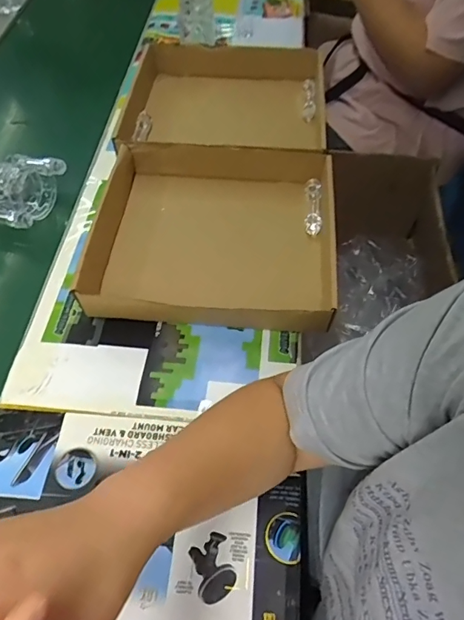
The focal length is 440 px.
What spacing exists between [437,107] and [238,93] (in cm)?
36.4

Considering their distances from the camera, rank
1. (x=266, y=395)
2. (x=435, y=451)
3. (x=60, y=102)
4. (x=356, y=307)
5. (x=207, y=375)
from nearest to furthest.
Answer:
(x=435, y=451), (x=266, y=395), (x=207, y=375), (x=356, y=307), (x=60, y=102)

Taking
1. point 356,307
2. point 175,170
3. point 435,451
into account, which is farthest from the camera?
point 356,307

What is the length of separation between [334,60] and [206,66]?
35.0 cm

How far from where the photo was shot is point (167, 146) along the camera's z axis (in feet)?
2.141

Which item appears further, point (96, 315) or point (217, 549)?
point (96, 315)

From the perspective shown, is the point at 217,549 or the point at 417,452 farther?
the point at 217,549

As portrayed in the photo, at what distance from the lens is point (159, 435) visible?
472 mm

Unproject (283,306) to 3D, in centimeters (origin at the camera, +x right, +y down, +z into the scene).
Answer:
(7.6, -0.5, 64.8)

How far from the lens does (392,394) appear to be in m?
0.297

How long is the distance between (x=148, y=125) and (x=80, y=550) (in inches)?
27.16

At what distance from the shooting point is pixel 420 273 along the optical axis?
872 mm

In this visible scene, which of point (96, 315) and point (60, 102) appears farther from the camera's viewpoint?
point (60, 102)

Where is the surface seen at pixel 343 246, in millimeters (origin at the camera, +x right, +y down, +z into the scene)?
(251, -143, 993)

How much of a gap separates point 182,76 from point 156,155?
0.312 meters

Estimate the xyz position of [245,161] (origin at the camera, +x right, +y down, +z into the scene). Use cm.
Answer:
(2.0, -21.7, 64.0)

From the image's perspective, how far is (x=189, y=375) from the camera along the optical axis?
50.4 centimetres

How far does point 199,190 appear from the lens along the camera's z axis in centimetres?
65.9

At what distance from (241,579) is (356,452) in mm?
169

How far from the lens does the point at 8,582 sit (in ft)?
0.558

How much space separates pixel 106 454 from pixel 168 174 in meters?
0.426

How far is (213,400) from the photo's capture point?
1.594ft

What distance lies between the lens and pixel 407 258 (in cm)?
88.7
